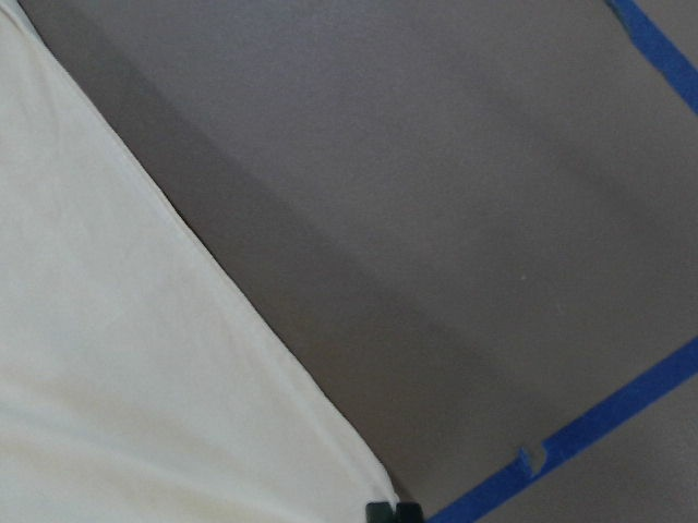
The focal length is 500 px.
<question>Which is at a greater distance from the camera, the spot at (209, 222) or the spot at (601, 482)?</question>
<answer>the spot at (209, 222)</answer>
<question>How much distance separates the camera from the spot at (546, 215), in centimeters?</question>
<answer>18.7 cm</answer>
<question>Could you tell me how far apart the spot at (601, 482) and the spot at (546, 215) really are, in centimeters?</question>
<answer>9.8 cm</answer>
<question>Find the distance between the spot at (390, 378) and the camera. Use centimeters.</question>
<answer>19.6 cm</answer>
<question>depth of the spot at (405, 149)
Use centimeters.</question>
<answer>19.8 cm</answer>
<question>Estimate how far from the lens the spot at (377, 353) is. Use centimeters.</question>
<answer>19.7 cm</answer>
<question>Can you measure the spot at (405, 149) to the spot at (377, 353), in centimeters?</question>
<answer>8.1 cm</answer>
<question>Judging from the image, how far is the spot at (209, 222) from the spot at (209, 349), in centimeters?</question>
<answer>5.3 cm</answer>
